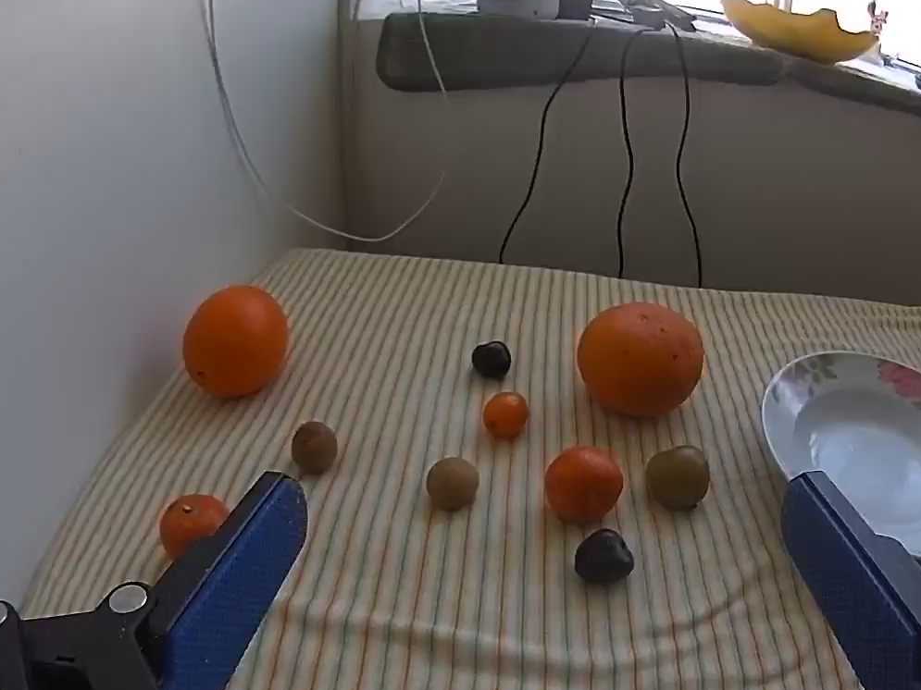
Q1. To slide the white flowered plate seen at (907,449) toward the centre of the photo, which side of it should you push on, right or left?
A. left
B. right
A1. B

Q2. Of two statements, 'the white flowered plate seen at (907,449) is left of the centre' and 'the white flowered plate seen at (907,449) is right of the centre', which is true, the second or the first?
A. the second
B. the first
A2. A

